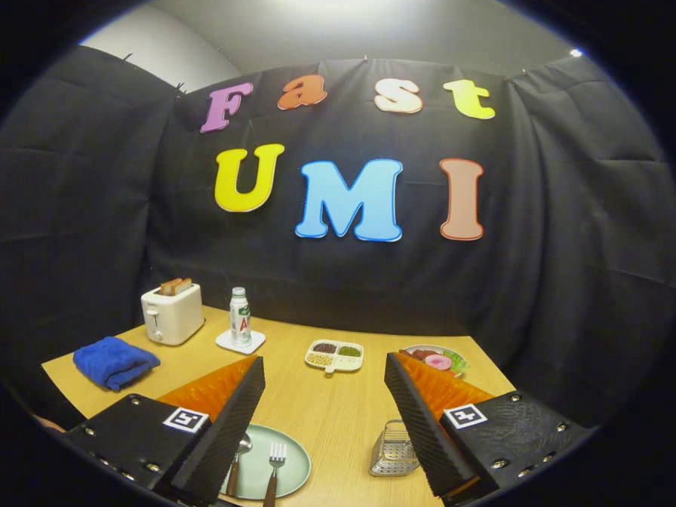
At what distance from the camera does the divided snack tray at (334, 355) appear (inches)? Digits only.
24.7

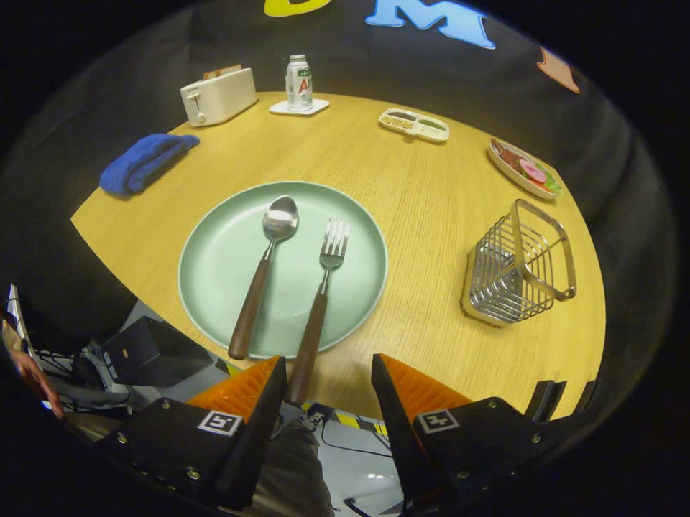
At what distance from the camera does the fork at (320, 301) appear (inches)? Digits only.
7.7

